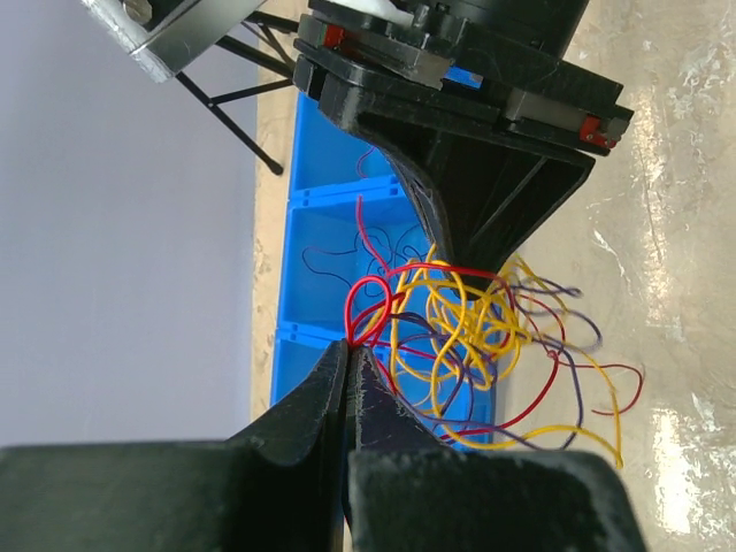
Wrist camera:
> Between the surface at <554, 240> and the surface at <239, 299>, how much farther out is the latter? A rough figure will do. Tell me briefly.
Around 39 cm, I think.
> What's the distance from my viewpoint to the surface at <97, 64>? A rough figure will do. Answer in a sentence.
Its depth is about 69 cm.
> Distance of the surface at <258, 373> from the lens? A rough figure will do. Tell me briefly.
Roughly 76 cm from the viewpoint.
> Is it the surface at <104, 244> or the surface at <516, 443> that's closer to the camera? Tell me briefly.
The surface at <516, 443>, by the look of it.
> Range to the surface at <212, 92>? A rough figure will do. Answer in a sentence.
It's roughly 80 cm from the lens.
> Based on this photo, what's the distance between the surface at <97, 64> and the surface at <104, 244>? A rough figure will do. Tell me briefly.
Looks like 28 cm.
> Distance between the surface at <258, 373> and the surface at <212, 92> please
A rough figure will do. Answer in a sentence.
My estimate is 50 cm.
